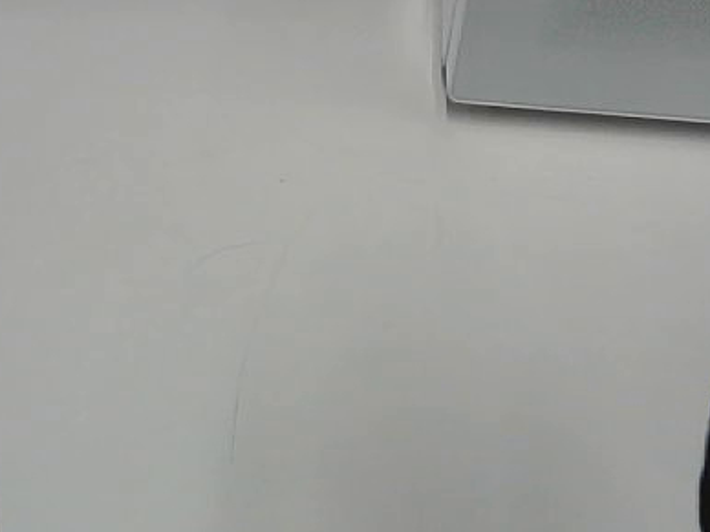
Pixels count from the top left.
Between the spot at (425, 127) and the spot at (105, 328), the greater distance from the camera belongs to the spot at (425, 127).
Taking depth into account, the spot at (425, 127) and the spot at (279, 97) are 9.2 cm apart.
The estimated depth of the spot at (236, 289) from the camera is 45.6 cm.
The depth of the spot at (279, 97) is 55.4 cm.
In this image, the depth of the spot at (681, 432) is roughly 41.9 cm.
